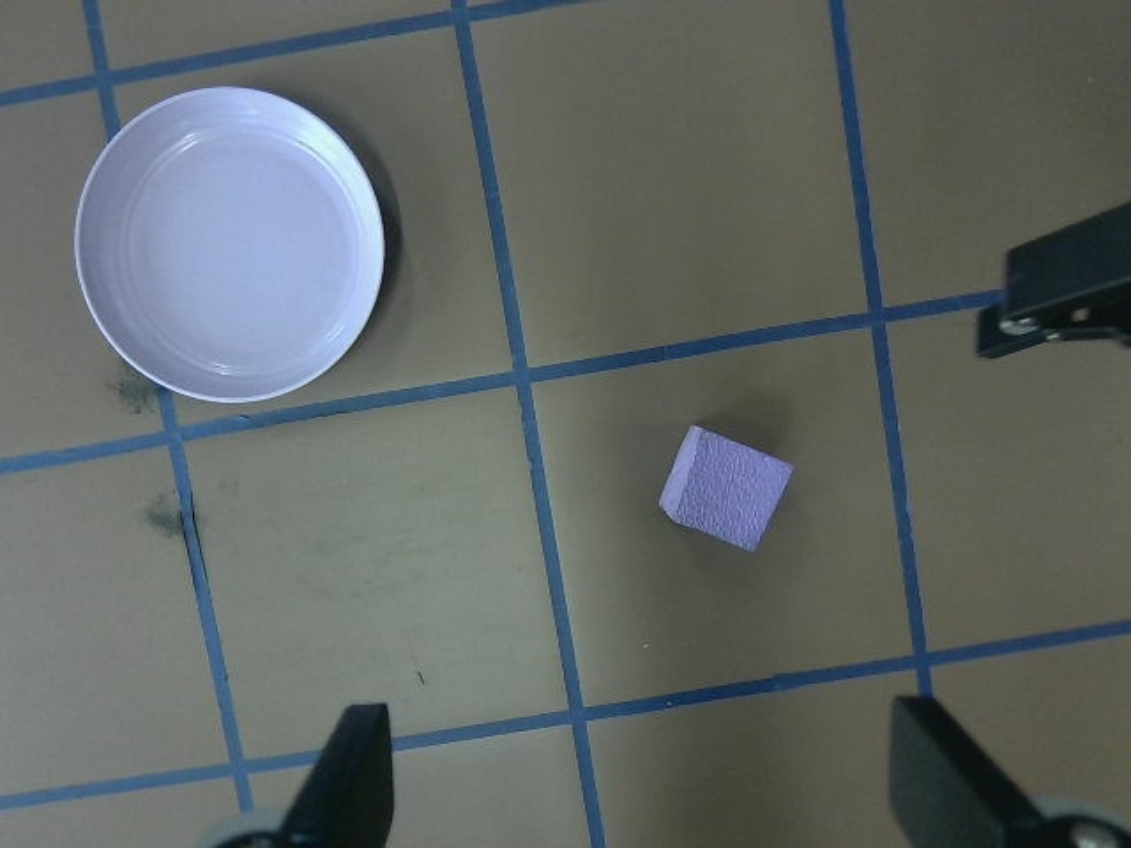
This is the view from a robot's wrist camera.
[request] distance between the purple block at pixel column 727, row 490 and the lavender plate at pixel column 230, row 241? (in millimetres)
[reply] 361
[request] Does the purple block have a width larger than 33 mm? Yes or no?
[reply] yes
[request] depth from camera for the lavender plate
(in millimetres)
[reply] 541
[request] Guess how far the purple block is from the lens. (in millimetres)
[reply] 492
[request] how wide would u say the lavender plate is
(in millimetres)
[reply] 199
